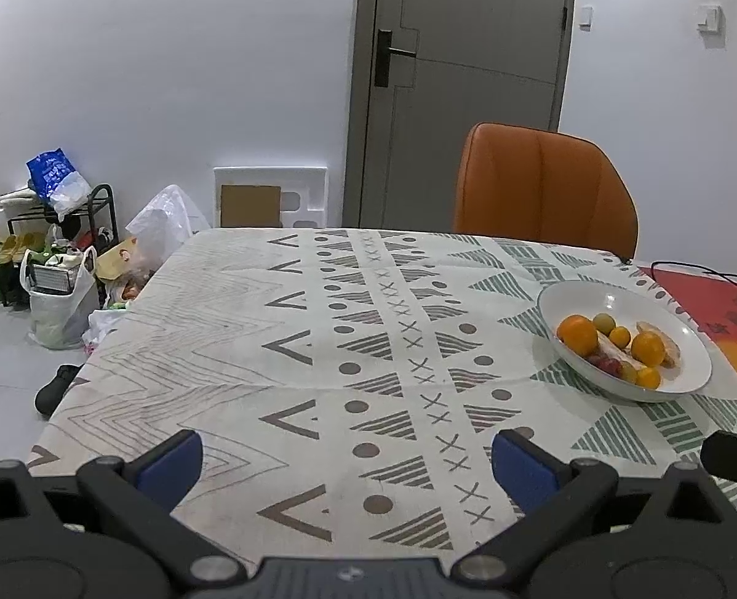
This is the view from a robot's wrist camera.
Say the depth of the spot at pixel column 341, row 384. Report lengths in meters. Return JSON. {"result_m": 0.4}
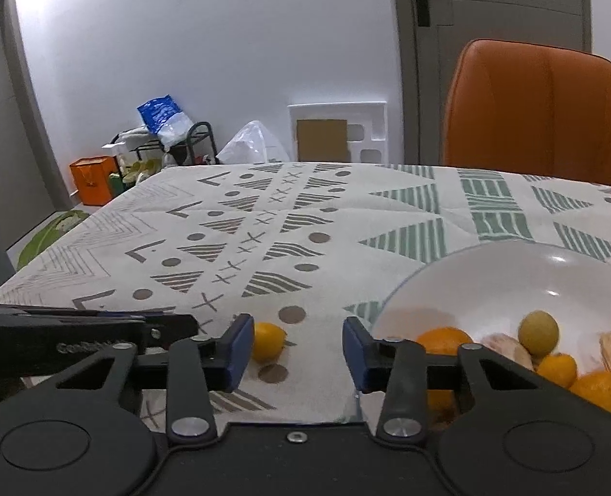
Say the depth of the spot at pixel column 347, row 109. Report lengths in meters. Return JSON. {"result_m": 1.5}
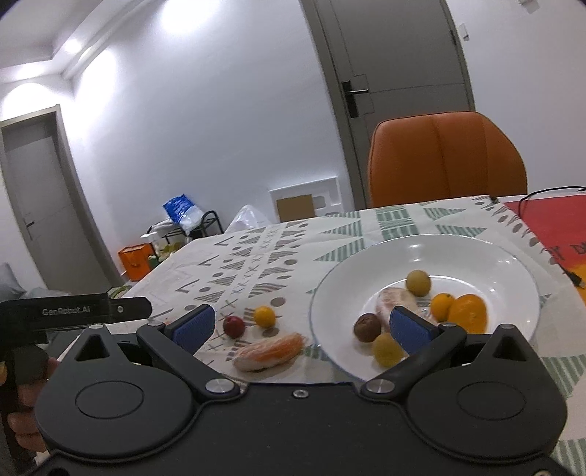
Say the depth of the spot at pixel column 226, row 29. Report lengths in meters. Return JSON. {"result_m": 1.4}
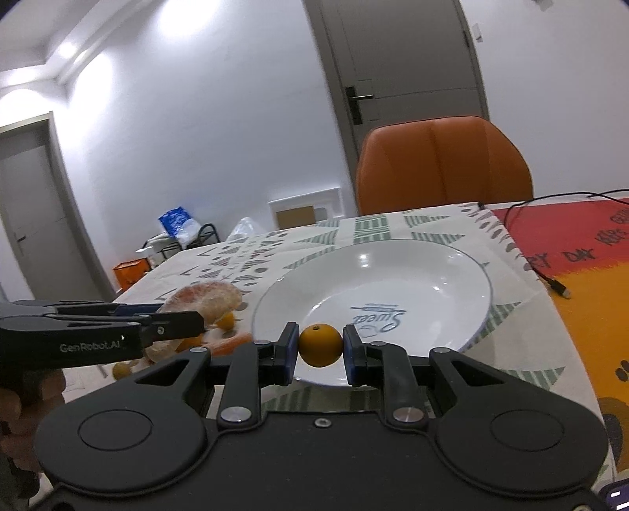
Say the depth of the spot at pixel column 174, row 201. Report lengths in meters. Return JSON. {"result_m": 2.0}
